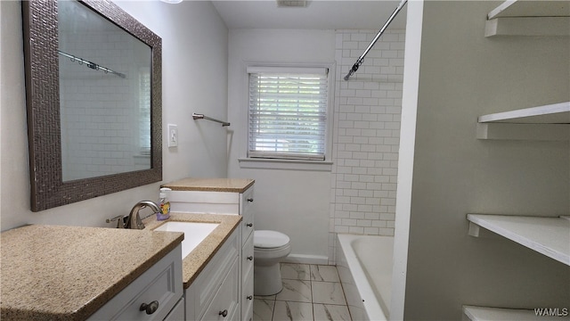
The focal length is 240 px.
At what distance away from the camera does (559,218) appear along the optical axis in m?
0.92

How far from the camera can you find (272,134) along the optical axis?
264 cm

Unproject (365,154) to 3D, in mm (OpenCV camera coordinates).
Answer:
(854, -61, 2574)

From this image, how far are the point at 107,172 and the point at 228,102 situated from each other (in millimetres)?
1728

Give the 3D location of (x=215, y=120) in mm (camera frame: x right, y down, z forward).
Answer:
(-586, -337, 2064)

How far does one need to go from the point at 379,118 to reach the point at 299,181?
107 cm

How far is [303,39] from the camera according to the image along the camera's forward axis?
2518 mm

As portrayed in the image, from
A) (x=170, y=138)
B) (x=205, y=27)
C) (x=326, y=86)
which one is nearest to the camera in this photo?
(x=170, y=138)

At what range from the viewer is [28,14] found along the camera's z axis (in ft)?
2.33

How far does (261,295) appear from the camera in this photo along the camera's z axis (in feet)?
6.86

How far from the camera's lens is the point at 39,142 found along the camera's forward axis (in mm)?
750

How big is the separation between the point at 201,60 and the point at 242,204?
1.23m

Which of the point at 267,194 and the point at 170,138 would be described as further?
the point at 267,194

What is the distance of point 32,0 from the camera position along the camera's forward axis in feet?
2.35

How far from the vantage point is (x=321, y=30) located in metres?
2.49

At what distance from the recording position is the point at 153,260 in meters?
0.56

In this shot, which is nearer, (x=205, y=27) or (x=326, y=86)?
(x=205, y=27)

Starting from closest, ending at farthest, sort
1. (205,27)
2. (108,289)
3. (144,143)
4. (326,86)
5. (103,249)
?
(108,289)
(103,249)
(144,143)
(205,27)
(326,86)

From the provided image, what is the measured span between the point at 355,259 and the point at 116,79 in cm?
211

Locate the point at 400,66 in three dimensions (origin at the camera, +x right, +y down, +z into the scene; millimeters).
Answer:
(1173, -956, 2471)

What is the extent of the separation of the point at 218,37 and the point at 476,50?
2.05 metres

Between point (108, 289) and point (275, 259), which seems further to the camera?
point (275, 259)

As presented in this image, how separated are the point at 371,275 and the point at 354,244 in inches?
13.5
